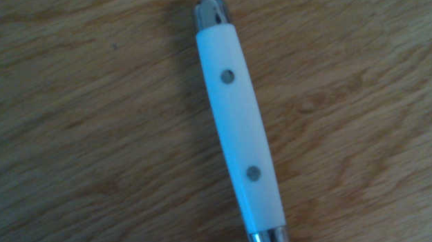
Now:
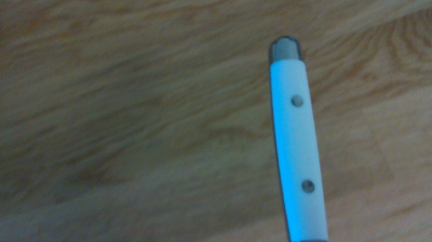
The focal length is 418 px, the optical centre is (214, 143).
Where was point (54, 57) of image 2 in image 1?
out of view
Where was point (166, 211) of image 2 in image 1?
out of view
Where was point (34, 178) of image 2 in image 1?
out of view
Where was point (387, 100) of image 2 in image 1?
out of view
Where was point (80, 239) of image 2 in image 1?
out of view
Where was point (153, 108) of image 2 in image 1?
[101, 205]
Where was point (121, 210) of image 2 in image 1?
out of view
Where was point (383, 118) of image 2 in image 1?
out of view
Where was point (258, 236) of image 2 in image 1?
out of view
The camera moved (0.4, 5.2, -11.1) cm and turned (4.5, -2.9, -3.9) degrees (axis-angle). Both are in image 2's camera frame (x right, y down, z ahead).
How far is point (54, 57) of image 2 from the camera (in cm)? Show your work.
In image 1: out of view, so can't triangulate
Depth by eye ≈ 26.7 cm
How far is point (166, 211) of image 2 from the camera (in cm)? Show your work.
In image 1: out of view, so can't triangulate
Depth by eye ≈ 24.4 cm
